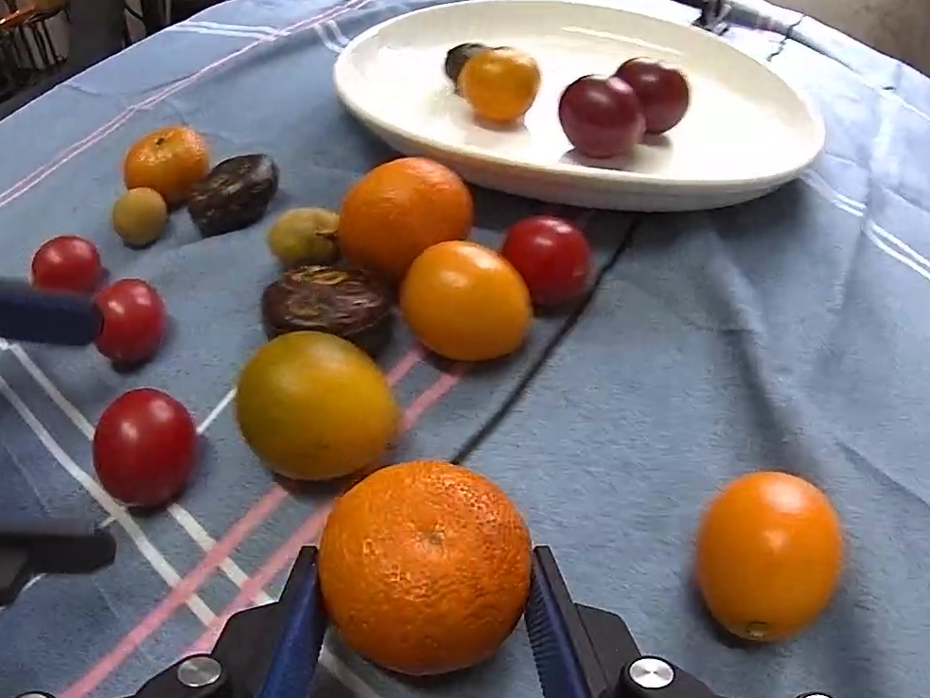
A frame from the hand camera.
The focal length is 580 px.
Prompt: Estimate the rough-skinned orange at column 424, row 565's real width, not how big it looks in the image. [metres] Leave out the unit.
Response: 0.041

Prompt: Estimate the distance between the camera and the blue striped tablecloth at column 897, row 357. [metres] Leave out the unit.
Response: 0.169

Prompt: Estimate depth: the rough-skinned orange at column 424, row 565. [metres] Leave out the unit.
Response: 0.102

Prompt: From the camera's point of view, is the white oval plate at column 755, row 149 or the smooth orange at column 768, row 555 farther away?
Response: white oval plate

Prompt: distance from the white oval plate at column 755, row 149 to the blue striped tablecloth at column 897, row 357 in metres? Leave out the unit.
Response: 0.133

